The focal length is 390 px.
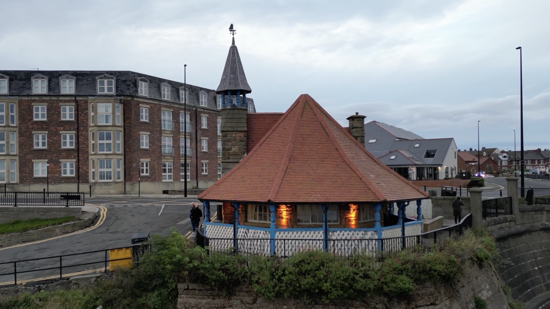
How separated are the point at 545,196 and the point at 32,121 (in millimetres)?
44224

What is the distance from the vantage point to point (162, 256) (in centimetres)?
1166

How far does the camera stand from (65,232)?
2117 centimetres

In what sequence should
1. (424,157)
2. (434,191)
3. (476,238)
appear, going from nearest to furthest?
1. (476,238)
2. (434,191)
3. (424,157)

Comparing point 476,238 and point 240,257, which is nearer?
point 240,257

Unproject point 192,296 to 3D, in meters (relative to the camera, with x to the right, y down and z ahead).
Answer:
(-2.39, 4.12, 11.40)

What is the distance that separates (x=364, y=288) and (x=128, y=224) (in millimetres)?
15196

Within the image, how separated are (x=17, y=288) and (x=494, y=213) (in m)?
22.1

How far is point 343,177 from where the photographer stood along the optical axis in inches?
529

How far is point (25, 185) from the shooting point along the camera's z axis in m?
38.4

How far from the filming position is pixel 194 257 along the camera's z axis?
38.2ft

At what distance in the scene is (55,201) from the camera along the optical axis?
24.9 metres

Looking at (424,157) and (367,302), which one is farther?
(424,157)

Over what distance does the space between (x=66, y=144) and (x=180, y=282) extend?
109 feet

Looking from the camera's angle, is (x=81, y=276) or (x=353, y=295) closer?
(x=353, y=295)

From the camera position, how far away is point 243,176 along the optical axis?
14523 millimetres

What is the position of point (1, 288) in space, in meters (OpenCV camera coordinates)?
(-8.81, 4.33, 12.72)

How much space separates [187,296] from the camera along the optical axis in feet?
37.5

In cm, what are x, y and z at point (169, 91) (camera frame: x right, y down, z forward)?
(-1182, -704, 4419)

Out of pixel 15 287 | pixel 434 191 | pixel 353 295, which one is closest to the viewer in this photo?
pixel 353 295

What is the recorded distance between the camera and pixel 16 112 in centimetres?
3869

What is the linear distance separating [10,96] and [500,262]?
43.1m

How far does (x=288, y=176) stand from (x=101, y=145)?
1213 inches
